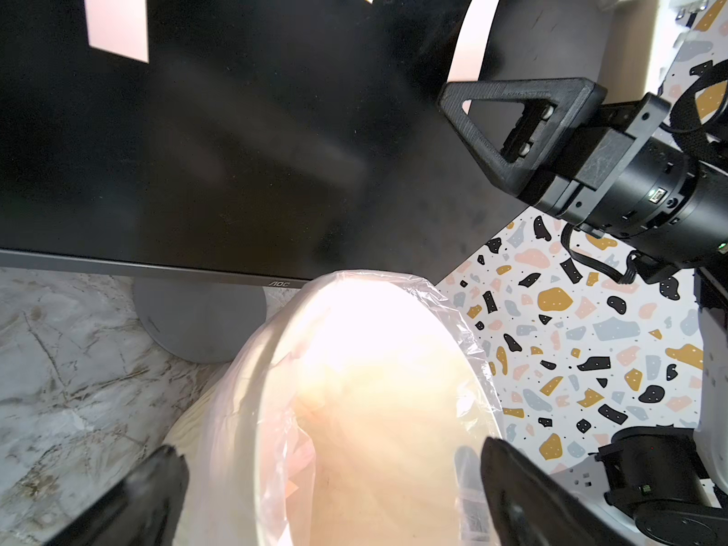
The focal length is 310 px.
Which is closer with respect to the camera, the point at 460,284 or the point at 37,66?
the point at 37,66

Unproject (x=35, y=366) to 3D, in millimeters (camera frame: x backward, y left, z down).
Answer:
(-289, 348, 92)

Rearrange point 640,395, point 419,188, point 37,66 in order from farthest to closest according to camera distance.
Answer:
point 640,395
point 419,188
point 37,66

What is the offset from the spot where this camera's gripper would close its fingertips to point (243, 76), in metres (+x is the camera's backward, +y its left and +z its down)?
(-0.067, 0.055, -0.151)

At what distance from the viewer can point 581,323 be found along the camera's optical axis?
0.696 metres

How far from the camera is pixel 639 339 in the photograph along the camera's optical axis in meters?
0.641

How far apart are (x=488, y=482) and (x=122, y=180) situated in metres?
0.225

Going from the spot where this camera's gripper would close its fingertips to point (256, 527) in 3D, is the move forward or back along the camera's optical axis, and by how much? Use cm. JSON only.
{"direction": "forward", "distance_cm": 2.4}

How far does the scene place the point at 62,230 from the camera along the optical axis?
17.4cm

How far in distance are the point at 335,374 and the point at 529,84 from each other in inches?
12.88

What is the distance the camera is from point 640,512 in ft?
1.167

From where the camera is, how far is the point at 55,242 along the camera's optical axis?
0.178 m

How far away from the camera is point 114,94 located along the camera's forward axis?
139 millimetres

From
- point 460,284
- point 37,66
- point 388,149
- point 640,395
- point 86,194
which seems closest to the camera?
point 37,66

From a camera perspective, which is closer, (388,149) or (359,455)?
(388,149)

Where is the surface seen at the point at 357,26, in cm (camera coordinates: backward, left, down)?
(-16.9, 0.4, -12.4)

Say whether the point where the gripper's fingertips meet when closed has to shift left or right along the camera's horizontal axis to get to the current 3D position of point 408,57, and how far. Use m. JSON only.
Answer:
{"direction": "right", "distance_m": 0.036}

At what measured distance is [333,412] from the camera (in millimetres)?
399

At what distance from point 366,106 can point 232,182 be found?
0.103m

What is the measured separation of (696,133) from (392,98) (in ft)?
0.568

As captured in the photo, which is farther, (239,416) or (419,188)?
(419,188)

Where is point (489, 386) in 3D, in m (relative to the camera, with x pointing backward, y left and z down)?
(-0.306, -0.120, 0.103)

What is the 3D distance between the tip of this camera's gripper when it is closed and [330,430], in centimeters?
33.7

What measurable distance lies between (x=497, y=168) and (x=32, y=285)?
0.482 meters

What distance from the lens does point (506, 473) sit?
83 millimetres

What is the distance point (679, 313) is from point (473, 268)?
37.2cm

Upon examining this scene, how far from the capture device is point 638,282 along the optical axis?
25.35 inches
